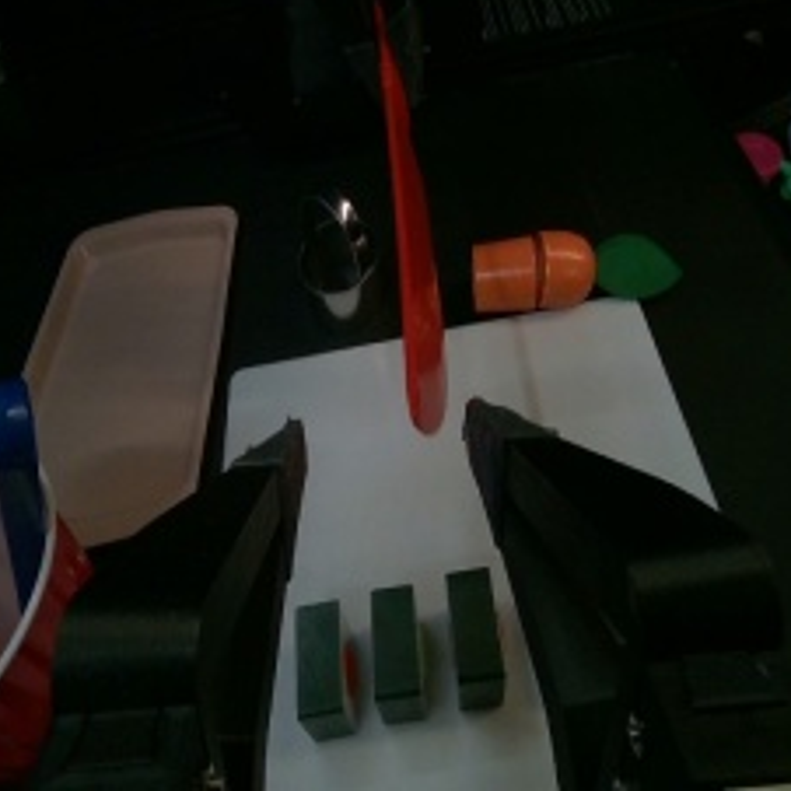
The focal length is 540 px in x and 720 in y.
1. What depth direction, closer to the camera or farther from it, takes the sushi blocks to the pink tray at pixel <124, 334>?
farther
2. The sushi blocks remains still. In the picture, must the pink tray at pixel <124, 334> travel down or up to get to it?
down
3. In the picture, would the sushi blocks be moved right or left to get to the pink tray at pixel <124, 334>?
left
4. Is one of the sushi blocks too wide for a parallel gripper with a 3 centimetres stroke? Yes or no?
no
